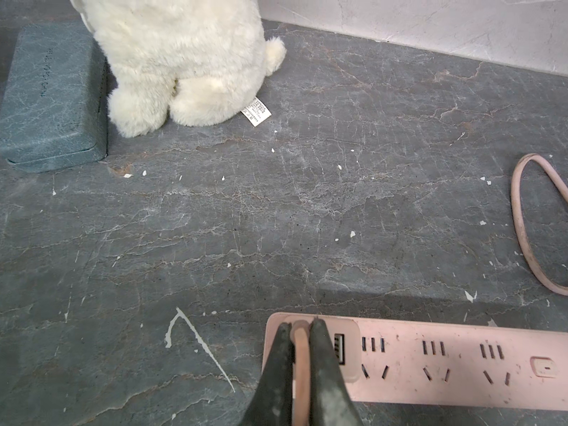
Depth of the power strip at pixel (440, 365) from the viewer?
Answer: 0.15 m.
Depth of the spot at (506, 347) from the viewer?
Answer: 0.16 m.
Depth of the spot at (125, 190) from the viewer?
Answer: 0.23 m.
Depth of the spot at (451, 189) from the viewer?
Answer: 0.24 m.
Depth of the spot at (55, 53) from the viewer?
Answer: 0.25 m.
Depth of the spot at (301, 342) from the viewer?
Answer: 0.08 m.
